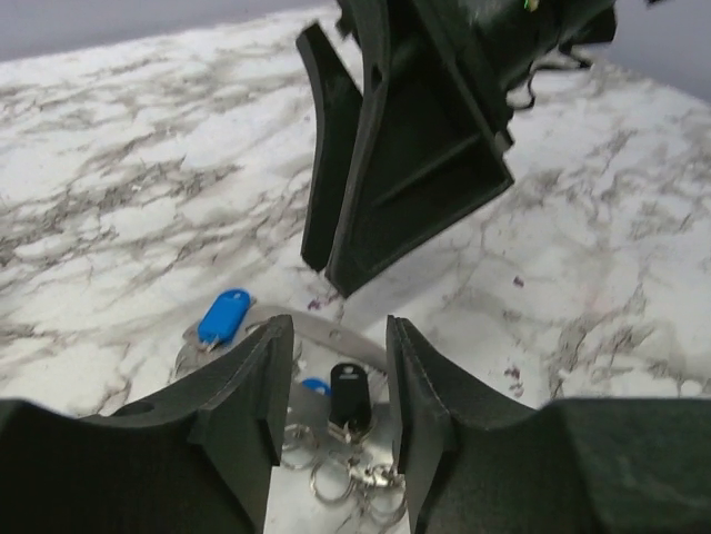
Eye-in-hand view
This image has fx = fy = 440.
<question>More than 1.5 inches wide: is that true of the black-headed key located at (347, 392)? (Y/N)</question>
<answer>N</answer>
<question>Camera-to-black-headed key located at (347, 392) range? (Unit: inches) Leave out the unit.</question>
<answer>9.7</answer>
